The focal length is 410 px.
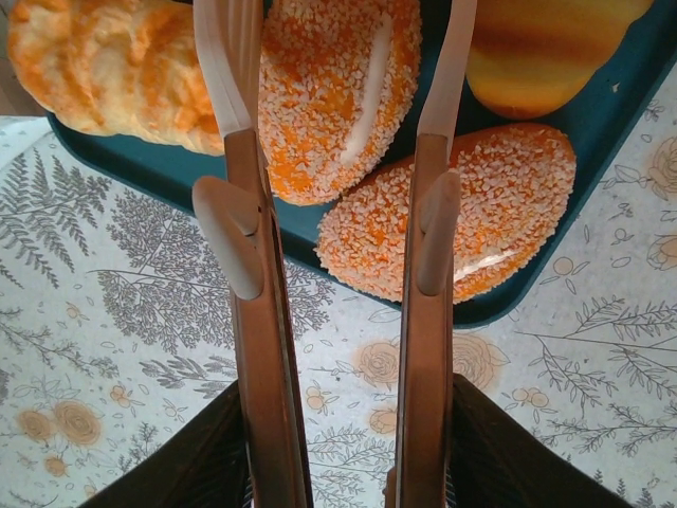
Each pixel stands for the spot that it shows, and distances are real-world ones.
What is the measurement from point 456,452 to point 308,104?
11.8 centimetres

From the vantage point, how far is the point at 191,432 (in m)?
0.067

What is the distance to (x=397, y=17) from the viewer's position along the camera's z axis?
142 mm

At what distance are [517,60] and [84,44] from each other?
0.550 feet

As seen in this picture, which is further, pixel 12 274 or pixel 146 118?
pixel 12 274

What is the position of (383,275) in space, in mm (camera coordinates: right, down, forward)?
(17, 7, 166)

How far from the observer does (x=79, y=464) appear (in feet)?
1.040

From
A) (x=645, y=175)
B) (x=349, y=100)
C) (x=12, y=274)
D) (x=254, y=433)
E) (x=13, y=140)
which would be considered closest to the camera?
(x=254, y=433)

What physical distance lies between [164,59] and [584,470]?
29.5 cm

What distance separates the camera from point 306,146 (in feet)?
0.507

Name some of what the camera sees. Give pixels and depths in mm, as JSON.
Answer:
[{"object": "ridged roll", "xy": [106, 64], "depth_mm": 164}, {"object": "dark teal tray", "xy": [306, 224], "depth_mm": 217}, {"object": "table", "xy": [127, 349], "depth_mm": 273}, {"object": "seeded oval loaf", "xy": [327, 107], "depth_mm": 146}, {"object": "smooth bun", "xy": [550, 53], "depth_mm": 140}]

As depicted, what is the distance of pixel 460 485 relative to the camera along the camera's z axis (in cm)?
8.0

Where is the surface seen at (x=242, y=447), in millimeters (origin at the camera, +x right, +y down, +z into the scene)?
(-19, 37, 79)

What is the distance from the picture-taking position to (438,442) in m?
0.077

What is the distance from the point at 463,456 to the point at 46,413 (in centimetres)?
34.6

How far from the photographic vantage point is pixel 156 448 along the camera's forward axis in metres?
0.295

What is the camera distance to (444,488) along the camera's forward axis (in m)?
0.077

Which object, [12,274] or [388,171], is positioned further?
[12,274]
